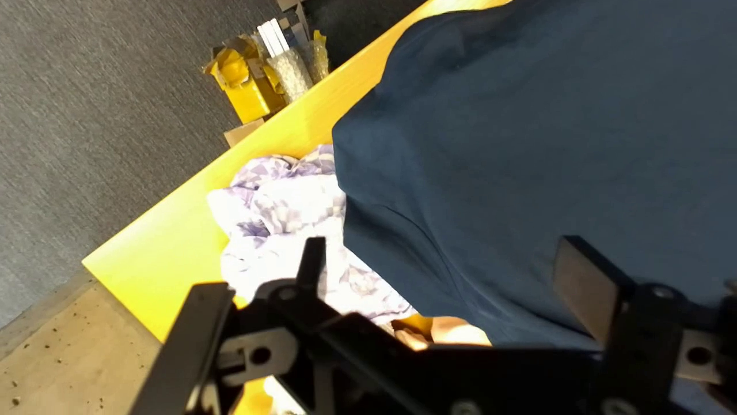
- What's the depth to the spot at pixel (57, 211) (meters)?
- 1.332 meters
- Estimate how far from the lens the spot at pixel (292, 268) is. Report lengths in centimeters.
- 37.4 centimeters
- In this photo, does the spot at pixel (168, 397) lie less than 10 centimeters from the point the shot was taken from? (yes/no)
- yes
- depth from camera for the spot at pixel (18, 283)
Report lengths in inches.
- 56.3 inches
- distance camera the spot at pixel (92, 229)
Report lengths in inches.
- 53.2 inches
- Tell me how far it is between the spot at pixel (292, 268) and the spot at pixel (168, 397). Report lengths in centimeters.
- 30.0 centimeters
